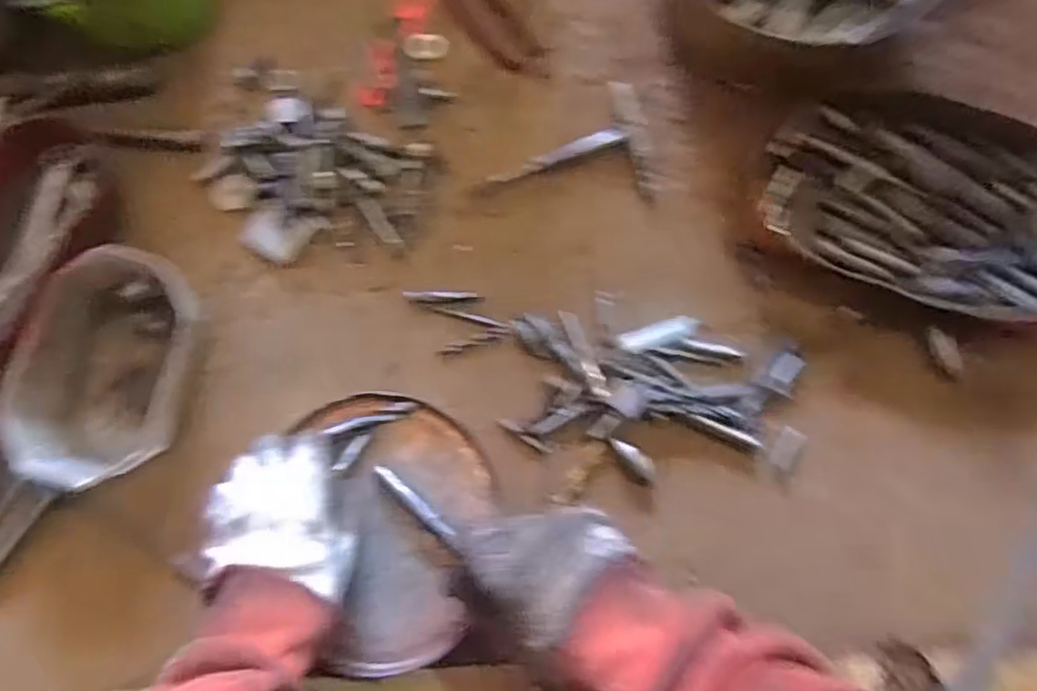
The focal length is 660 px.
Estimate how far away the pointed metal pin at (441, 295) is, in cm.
56.9
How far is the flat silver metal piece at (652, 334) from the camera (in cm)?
53.2
